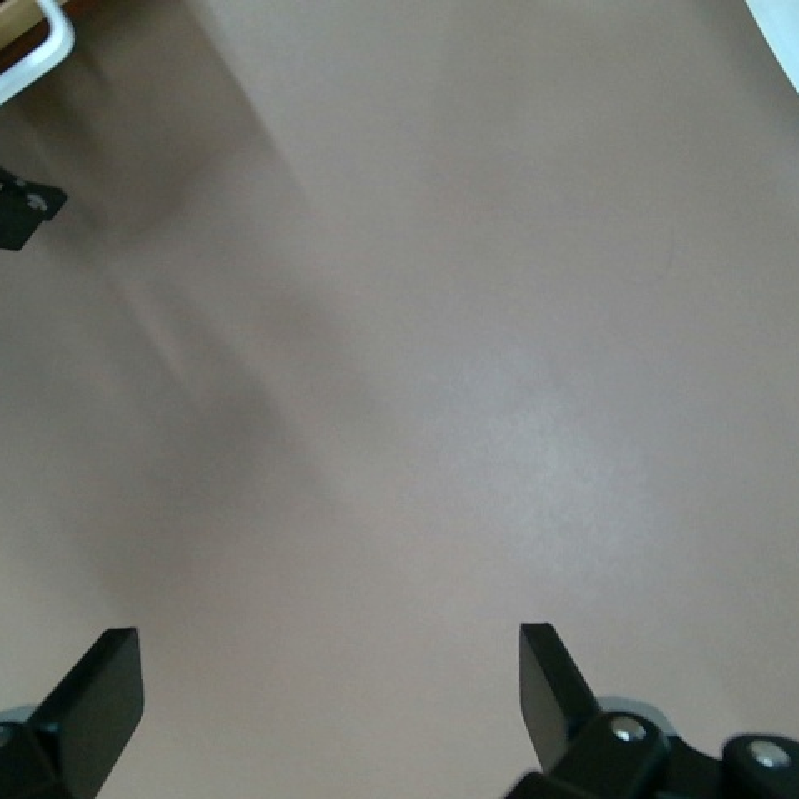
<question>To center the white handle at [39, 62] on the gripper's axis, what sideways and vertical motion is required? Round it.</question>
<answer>You'd move 19 centimeters left and 24 centimeters up.</answer>
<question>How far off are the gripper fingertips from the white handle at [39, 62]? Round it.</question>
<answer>That's about 40 centimeters.</answer>
